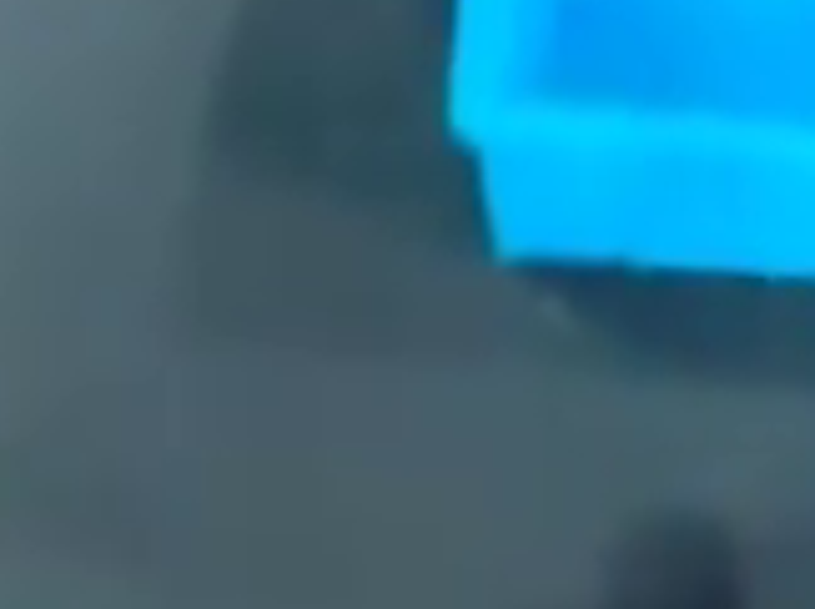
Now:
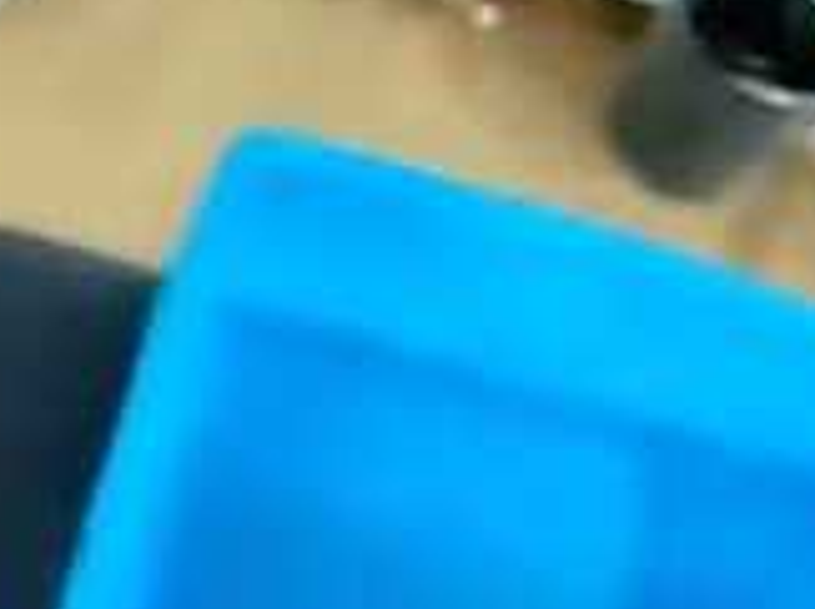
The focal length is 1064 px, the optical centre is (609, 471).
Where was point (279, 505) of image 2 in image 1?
out of view
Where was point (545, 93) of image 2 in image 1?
out of view
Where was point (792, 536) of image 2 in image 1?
out of view
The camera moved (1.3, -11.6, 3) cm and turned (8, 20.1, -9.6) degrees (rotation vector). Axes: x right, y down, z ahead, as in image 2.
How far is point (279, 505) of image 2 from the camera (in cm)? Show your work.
Match in image 1: out of view, so can't triangulate
Depth by eye ≈ 27.7 cm
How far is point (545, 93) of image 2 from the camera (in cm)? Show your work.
Match in image 1: out of view, so can't triangulate
Depth by eye ≈ 135.7 cm
